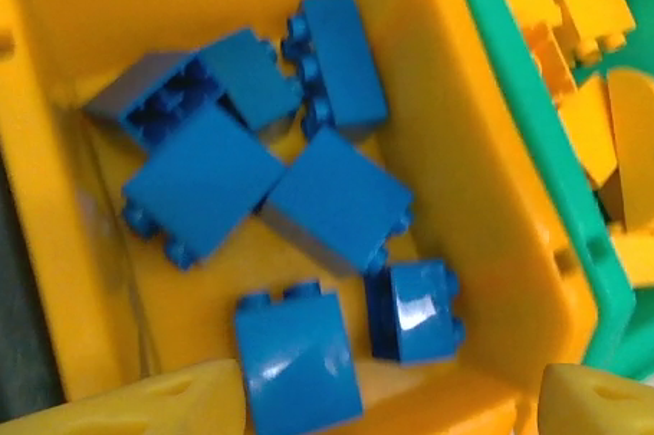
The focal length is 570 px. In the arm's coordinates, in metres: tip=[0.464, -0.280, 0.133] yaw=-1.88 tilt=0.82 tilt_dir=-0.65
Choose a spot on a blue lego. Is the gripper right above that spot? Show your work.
Blue lego: pixel (296, 355)
Going straight down, the gripper lands at: (300, 376)
Gap right in the picture ~ -0.002 m
Gap up in the picture ~ 0.006 m
Picture right, in the arm's axes = (cos(yaw), sin(yaw)) = (cos(-1.88), sin(-1.88)) = (-0.304, -0.953)
Picture up, in the arm's axes = (-sin(yaw), cos(yaw)) = (0.953, -0.304)
Move = gap right * picture right + gap up * picture up = -0.002 * (-0.304, -0.953) + 0.006 * (0.953, -0.304) = (0.006, 0.000) m
Target = tip + move = (0.464, -0.280) + (0.006, 0.000) = (0.470, -0.280) m
Length of the move = sqrt(0.006**2 + 0.000**2) = 0.006 m
Lined up (within 0.02 m)? 0.006 < 0.02, so yes
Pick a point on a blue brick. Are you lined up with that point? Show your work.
Blue brick: pixel (210, 175)
Going straight down, the gripper lands at: (300, 376)
Gap right in the picture ~ -0.031 m
Gap up in the picture ~ 0.057 m
Picture right, in the arm's axes = (cos(yaw), sin(yaw)) = (cos(-1.88), sin(-1.88)) = (-0.304, -0.953)
Picture up, in the arm's axes = (-sin(yaw), cos(yaw)) = (0.953, -0.304)
Move = gap right * picture right + gap up * picture up = -0.031 * (-0.304, -0.953) + 0.057 * (0.953, -0.304) = (0.064, 0.012) m
Target = tip + move = (0.464, -0.280) + (0.064, 0.012) = (0.528, -0.268) m
Length of the move = sqrt(0.064**2 + 0.012**2) = 0.065 m
Lined up (within 0.02 m)? 0.065 >= 0.02, so no
